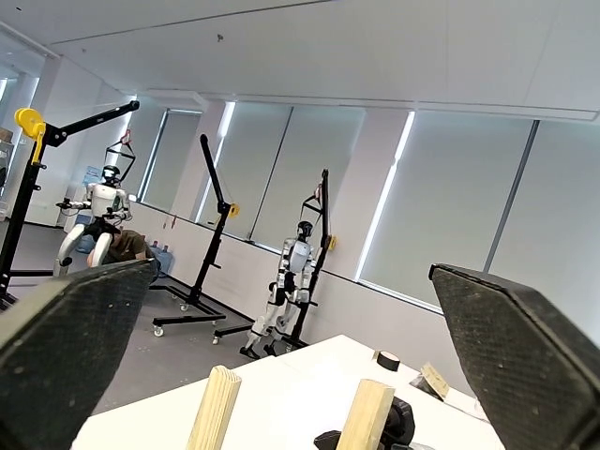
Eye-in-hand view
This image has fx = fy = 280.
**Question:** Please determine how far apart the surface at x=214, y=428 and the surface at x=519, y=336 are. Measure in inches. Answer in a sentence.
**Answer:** The Euclidean distance from the surface at x=214, y=428 to the surface at x=519, y=336 measures 14.0 inches.

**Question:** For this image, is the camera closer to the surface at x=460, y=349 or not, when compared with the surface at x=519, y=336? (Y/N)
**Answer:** N

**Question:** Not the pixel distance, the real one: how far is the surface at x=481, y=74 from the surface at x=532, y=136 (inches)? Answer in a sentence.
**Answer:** Going straight from the surface at x=481, y=74 to the surface at x=532, y=136 covers 30.2 inches.

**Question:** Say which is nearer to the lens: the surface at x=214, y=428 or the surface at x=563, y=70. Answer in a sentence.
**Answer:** Between the surface at x=214, y=428 and the surface at x=563, y=70, the one that comes first in depth is the surface at x=214, y=428.

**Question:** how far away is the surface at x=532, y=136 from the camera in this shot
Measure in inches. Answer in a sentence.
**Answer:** The camera is separated from the surface at x=532, y=136 by 91.8 inches.

